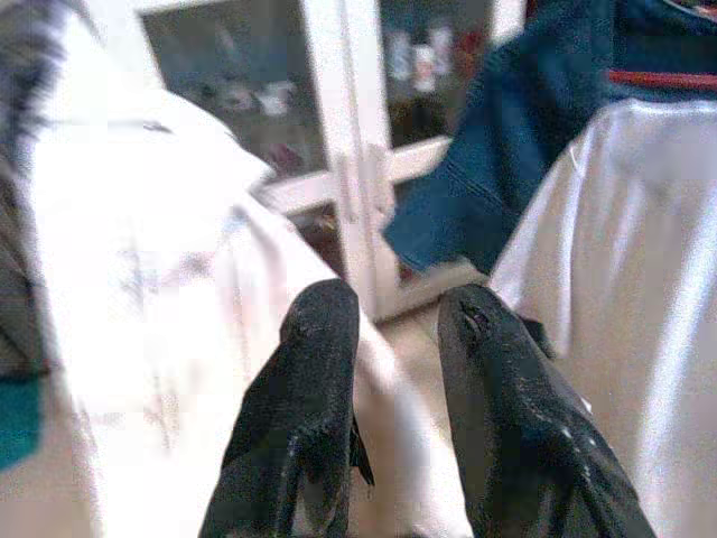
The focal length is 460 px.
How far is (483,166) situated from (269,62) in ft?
1.724

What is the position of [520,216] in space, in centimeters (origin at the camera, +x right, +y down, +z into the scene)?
(16.2, -5.2, 46.5)

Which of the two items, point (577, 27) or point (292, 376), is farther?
point (577, 27)

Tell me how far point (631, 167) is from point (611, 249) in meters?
0.060

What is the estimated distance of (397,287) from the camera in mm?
1118

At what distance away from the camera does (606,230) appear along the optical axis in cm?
33.6

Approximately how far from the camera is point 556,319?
1.295 feet

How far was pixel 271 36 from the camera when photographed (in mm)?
797

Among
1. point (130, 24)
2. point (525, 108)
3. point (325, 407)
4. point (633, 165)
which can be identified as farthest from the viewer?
point (130, 24)

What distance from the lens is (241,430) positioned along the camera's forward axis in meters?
0.063

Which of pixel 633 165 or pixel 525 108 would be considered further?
pixel 525 108

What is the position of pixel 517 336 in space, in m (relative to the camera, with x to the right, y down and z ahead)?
(0.025, 0.011, 0.073)

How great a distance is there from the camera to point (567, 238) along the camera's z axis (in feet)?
1.203

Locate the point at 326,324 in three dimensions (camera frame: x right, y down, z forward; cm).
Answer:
(-0.6, 0.9, 7.7)

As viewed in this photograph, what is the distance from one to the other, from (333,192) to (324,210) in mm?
50

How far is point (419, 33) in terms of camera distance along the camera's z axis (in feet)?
2.824

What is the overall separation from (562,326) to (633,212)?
0.118 meters

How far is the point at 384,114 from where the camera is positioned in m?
0.871

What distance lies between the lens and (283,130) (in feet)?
2.880

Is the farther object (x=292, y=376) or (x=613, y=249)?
(x=613, y=249)

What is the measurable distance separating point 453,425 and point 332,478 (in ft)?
0.093

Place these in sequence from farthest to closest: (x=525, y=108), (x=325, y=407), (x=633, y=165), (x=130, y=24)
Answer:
1. (x=130, y=24)
2. (x=525, y=108)
3. (x=633, y=165)
4. (x=325, y=407)

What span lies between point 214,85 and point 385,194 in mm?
386
